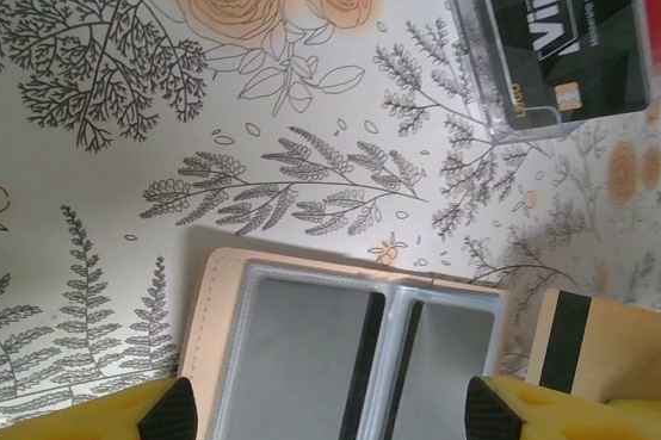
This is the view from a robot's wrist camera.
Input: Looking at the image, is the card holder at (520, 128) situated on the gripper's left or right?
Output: Right
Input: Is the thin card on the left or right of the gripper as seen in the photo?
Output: Right
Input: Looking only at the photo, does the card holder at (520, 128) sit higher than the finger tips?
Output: Yep
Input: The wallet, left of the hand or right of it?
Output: Left
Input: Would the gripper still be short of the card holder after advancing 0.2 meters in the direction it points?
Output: Nope
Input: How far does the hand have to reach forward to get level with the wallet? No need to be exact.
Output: 0.04 meters
